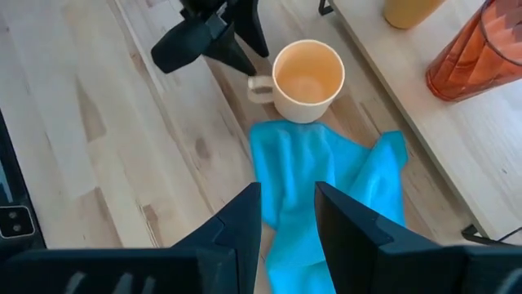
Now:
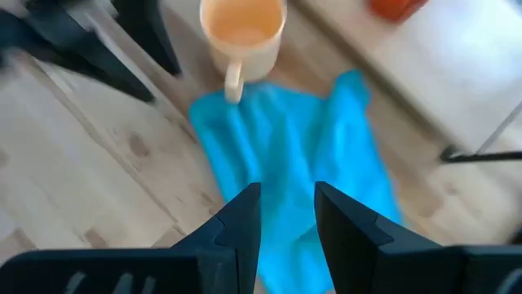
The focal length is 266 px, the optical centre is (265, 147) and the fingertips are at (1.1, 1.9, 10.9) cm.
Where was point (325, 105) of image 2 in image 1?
[367, 155]
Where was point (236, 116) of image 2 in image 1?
[287, 146]
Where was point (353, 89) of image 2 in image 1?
[394, 147]
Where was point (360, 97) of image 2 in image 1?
[398, 156]
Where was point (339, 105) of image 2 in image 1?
[379, 158]
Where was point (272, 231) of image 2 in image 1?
[294, 253]
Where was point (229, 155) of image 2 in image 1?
[273, 176]
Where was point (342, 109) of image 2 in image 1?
[380, 162]
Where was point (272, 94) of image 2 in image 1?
[322, 133]
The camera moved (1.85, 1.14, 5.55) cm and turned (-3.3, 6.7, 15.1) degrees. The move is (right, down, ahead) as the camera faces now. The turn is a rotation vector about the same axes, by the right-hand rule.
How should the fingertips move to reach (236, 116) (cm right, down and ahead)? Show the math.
Match in image 1: (287, 146)
Lens distortion: small
Corrected for the turn = (287, 146) rotated by (3.3, -6.7, -15.1) degrees = (253, 129)
Parallax in x = 253 − 236 = 17 px
Pixels from centre = 253 − 265 = -12 px
Depth = (focal length × move right − pixels from centre × move ahead) / parallax = (266 × 1.85 − (-12) × 5.55) / 17 = (492.1 − (-66.6)) / 17 = 558.7 / 17 = 32.9 cm
Right of the camera = (x − centre x) × depth / focal length = (236 − 265) × 32.9 / 266 = -3.6 cm
Down from the camera = (y − centre y) × depth / focal length = (116 − 147) × 32.9 / 266 = -3.8 cm
Offset = (right, down, depth) − fingertips = (-3.6, -3.8, 32.9) − (1.1, 1.9, 10.9) = (-4.7, -5.7, 22.0) cm
Would the fingertips close on that exact spot? no
